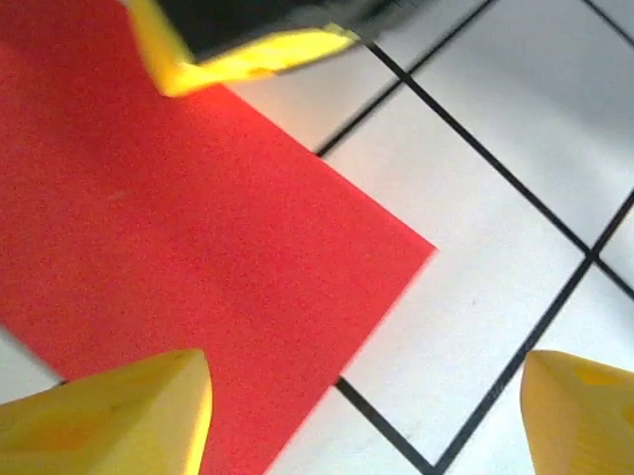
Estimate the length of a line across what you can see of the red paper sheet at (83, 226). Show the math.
True span ~ 8.8 cm
Opposite edges: (6, 325), (183, 99)
Apparent span = sqrt((183 - 6)**2 + (325 - 99)**2) = 287 px
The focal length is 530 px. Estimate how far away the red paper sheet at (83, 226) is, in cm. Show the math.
Depth = focal length * true span / apparent span = 530 * 8.8 / 287 = 16.3 cm
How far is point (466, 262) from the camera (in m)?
0.191
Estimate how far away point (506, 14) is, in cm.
23.1
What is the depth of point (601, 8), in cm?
24.6
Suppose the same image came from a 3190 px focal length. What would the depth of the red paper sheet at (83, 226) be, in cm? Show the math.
Depth = focal length * true span / apparent span = 3190 * 8.8 / 287 = 97.8 cm
